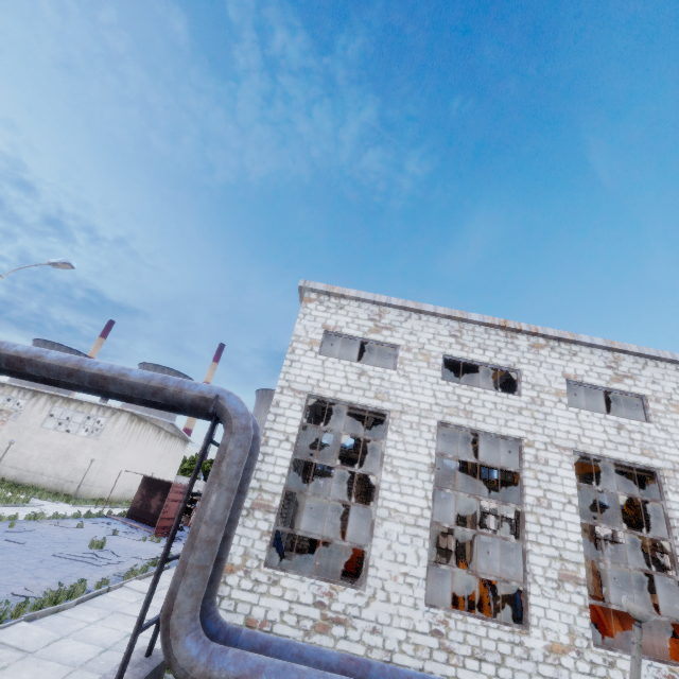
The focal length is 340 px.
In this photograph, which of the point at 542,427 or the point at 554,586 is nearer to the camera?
the point at 554,586

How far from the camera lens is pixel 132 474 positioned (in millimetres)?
34688

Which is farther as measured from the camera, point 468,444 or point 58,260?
point 468,444

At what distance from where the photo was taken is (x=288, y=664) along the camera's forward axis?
5348 millimetres

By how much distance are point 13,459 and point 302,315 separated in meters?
33.8

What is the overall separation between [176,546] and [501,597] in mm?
16959

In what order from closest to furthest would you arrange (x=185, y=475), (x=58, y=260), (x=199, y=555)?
1. (x=199, y=555)
2. (x=58, y=260)
3. (x=185, y=475)

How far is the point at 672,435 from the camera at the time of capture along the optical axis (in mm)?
11602

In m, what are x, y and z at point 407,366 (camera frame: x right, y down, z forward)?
(2.48, 0.98, 12.30)

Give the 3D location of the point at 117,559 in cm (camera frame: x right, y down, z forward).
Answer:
(-926, 917, 1414)

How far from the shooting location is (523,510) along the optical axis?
412 inches

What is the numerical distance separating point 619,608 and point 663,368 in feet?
27.6

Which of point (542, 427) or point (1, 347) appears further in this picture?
point (542, 427)

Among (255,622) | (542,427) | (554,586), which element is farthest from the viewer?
(542,427)

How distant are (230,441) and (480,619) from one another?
28.2ft

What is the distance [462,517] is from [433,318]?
68.3 ft

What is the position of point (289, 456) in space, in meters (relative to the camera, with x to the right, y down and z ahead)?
(-1.59, 3.71, 10.73)

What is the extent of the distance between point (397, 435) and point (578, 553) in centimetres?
607

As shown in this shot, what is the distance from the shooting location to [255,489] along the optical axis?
404 inches

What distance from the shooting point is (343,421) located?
2958 cm

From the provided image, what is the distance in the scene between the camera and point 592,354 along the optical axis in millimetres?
12867

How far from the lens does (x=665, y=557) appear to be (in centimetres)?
4328

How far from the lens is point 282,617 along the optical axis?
8930 mm
